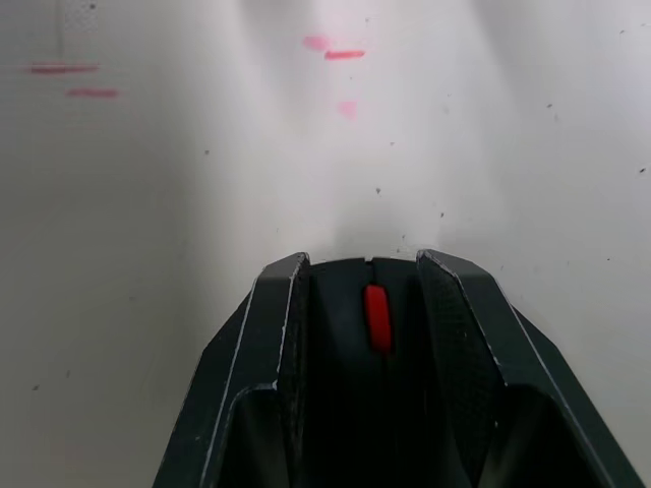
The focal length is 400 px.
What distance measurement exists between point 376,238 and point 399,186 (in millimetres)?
19

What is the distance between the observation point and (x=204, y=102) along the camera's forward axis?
134 millimetres

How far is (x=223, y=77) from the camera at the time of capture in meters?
0.137

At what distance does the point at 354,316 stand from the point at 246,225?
0.048 meters

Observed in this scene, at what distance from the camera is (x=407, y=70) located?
0.140 metres

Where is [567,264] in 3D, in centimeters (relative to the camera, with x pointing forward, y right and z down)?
(12.3, 7.6, 0.7)

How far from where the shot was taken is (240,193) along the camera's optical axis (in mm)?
125

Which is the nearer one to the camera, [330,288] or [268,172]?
[330,288]

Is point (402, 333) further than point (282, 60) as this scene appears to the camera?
No

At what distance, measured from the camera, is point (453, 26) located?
0.480 ft

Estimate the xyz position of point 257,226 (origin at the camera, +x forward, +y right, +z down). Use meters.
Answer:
(0.122, -0.020, -0.005)

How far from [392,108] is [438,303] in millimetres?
76

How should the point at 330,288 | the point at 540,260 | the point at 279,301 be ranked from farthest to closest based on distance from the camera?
the point at 540,260, the point at 330,288, the point at 279,301

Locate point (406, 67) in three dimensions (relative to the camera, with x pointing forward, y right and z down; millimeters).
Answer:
(140, 29, -62)

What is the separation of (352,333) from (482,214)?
6.3 cm

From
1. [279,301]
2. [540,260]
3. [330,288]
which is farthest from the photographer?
[540,260]

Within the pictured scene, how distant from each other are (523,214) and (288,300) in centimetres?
9.0

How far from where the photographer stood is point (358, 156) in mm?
130

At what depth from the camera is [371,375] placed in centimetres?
8.7

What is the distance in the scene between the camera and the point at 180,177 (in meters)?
0.125

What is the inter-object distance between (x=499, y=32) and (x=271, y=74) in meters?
0.087

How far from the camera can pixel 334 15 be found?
0.145 metres

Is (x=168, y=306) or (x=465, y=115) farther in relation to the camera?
(x=465, y=115)
